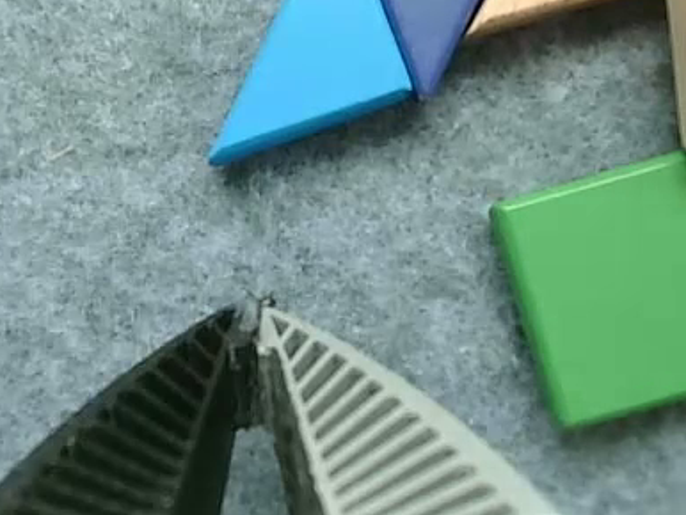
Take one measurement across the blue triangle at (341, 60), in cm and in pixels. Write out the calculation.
True size ≈ 2.4 cm
Edges: (270, 26), (409, 94)
Size in pixels = sqrt((409 - 270)^2 + (94 - 26)^2) = 155 px
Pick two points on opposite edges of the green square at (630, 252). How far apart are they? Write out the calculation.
True size ≈ 3.4 cm
Edges: (606, 172), (675, 399)
Size in pixels = sqrt((675 - 606)^2 + (399 - 172)^2) = 237 px
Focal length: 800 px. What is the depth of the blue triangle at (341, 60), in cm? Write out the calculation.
Distance = focal length * true size / size in pixels = 800 * 2.4 / 155 = 12.4 cm
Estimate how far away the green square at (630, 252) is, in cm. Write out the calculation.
Distance = focal length * true size / size in pixels = 800 * 3.4 / 237 = 11.5 cm
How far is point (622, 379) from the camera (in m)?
0.117
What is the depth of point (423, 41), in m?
0.124
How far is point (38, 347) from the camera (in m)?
0.137
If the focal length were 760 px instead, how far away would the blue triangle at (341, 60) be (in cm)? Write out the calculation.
Distance = focal length * true size / size in pixels = 760 * 2.4 / 155 = 11.8 cm
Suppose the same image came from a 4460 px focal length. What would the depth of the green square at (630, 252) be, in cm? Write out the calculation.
Distance = focal length * true size / size in pixels = 4460 * 3.4 / 237 = 64.0 cm
